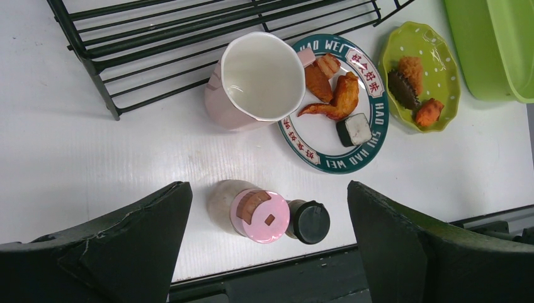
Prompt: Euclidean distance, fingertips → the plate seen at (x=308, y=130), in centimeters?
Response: 24.5 cm

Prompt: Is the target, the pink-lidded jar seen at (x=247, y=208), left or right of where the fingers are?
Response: Left

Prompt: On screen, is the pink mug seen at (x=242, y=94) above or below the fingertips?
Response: Above

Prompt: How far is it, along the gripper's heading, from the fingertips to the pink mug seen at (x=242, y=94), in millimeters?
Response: 192 mm

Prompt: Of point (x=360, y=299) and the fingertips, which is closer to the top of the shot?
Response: The fingertips

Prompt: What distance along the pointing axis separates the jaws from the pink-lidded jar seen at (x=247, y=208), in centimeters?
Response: 3.5 cm

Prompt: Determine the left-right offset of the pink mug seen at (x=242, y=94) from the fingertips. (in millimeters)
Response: 35 mm left

